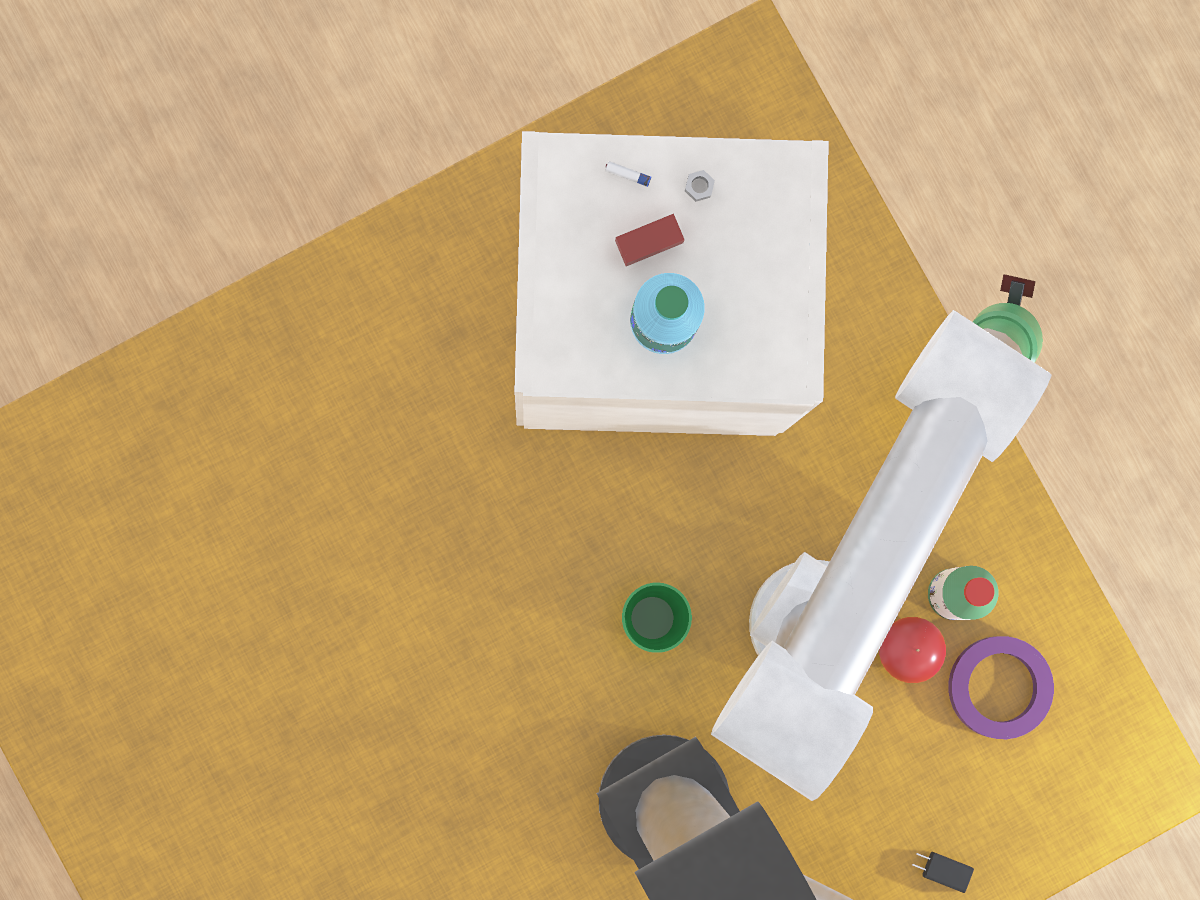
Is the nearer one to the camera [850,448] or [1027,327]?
[1027,327]

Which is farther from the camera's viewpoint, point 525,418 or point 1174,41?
point 1174,41

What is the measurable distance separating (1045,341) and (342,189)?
1.011 meters

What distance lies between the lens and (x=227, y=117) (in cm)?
365.8

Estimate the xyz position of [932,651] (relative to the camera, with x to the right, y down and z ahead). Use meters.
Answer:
(0.361, 0.218, 2.825)

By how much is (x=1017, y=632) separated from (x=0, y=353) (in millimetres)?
1529

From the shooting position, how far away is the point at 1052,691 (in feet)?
9.400

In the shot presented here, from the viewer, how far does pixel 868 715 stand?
2.461 m

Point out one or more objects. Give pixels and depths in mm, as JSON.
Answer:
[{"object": "bottle", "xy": [667, 313], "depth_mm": 2358}]

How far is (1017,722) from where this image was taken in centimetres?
286.2

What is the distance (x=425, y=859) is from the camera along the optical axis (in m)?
2.858

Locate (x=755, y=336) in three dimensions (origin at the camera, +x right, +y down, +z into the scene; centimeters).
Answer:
(14.9, -10.9, 250.1)

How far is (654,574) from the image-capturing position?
9.470 ft

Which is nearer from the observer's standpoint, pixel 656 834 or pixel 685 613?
pixel 656 834

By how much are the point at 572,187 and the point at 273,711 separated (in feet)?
2.390

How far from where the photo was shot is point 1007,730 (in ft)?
9.386

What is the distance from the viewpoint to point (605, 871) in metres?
2.862

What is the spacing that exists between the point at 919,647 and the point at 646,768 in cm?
35.0
